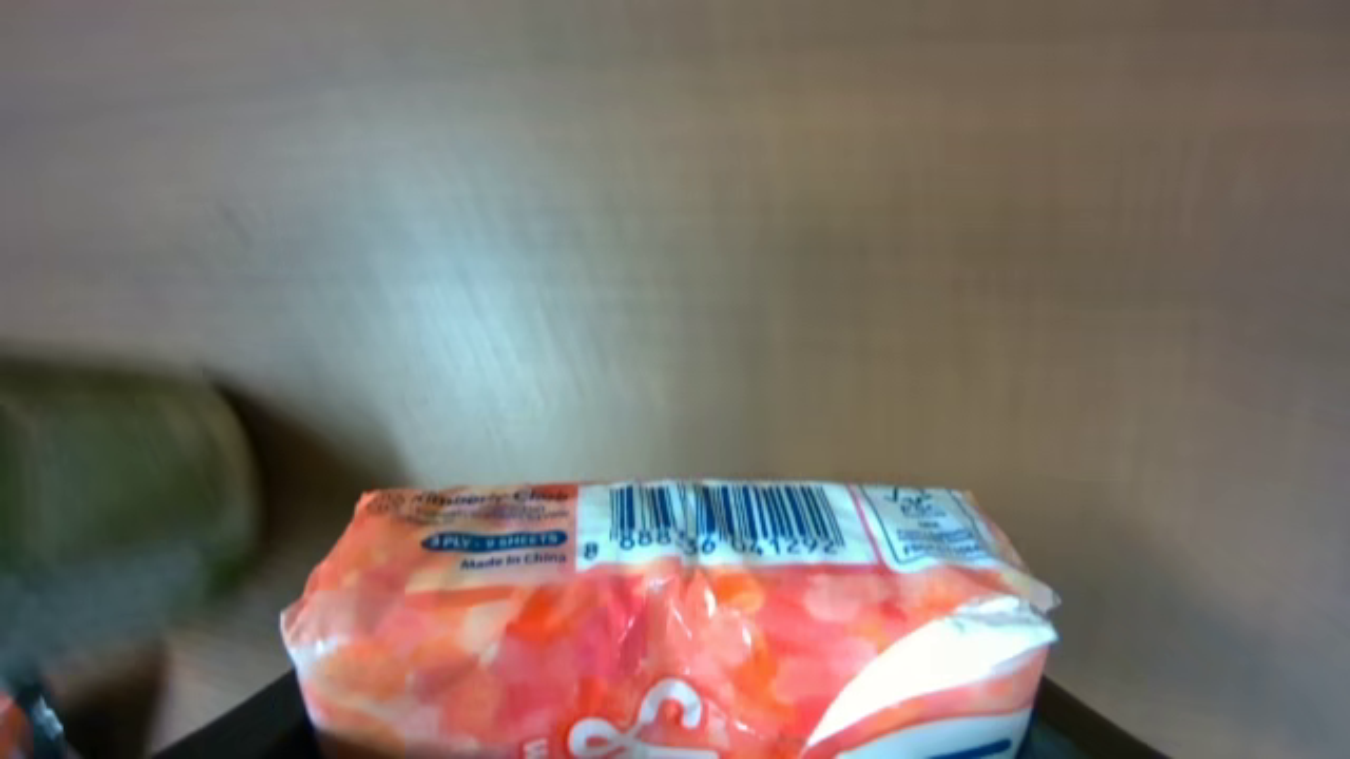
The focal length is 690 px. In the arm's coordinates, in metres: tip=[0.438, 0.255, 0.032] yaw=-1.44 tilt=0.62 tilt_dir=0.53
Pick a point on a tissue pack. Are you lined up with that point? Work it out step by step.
Tissue pack: at (665, 635)
Where the gripper would land if lowered straight down: (666, 628)
Gap right in the picture ≈ 0.010 m
Gap up in the picture ≈ 0.008 m
Picture right, in the arm's axes = (cos(yaw), sin(yaw)) = (cos(-1.44), sin(-1.44)) = (0.130, -0.991)
Picture up, in the arm's axes = (-sin(yaw), cos(yaw)) = (0.991, 0.130)
Move = gap right × picture right + gap up × picture up = 0.010 × (0.130, -0.991) + 0.008 × (0.991, 0.130) = (0.009, -0.009) m
Target = tip + move = (0.438, 0.255) + (0.009, -0.009) = (0.447, 0.246) m
Distance to move = √(0.009² + (-0.009)²) = 0.013 m
Lined up (within 0.02 m)? 0.013 < 0.02, so yes
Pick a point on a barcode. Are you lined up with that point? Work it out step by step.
Barcode: at (718, 519)
Where the gripper would land if lowered straight down: (666, 628)
Gap right in the picture ≈ 0.012 m
Gap up in the picture ≈ 0.018 m
Picture right, in the arm's axes = (cos(yaw), sin(yaw)) = (cos(-1.44), sin(-1.44)) = (0.130, -0.991)
Picture up, in the arm's axes = (-sin(yaw), cos(yaw)) = (0.991, 0.130)
Move = gap right × picture right + gap up × picture up = 0.012 × (0.130, -0.991) + 0.018 × (0.991, 0.130) = (0.019, -0.010) m
Target = tip + move = (0.438, 0.255) + (0.019, -0.010) = (0.457, 0.245) m
Distance to move = √(0.019² + (-0.010)²) = 0.021 m
Lined up (within 0.02 m)? 0.021 ≥ 0.02, so no
